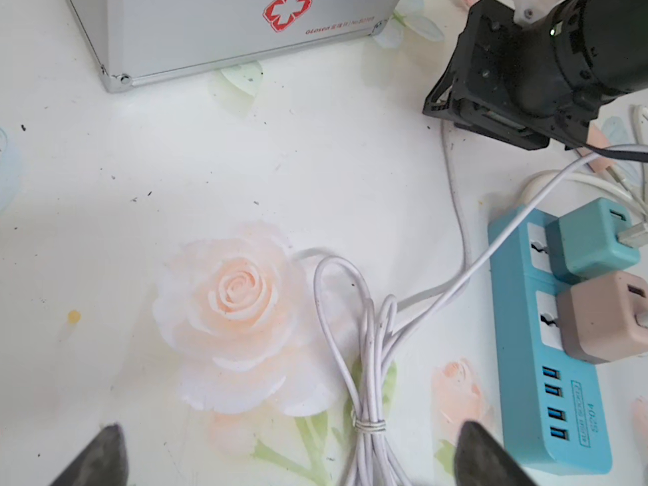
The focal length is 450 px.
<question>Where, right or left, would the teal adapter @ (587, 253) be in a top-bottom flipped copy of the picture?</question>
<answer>right</answer>
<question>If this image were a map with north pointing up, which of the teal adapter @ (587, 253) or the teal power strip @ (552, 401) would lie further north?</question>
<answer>the teal adapter</answer>
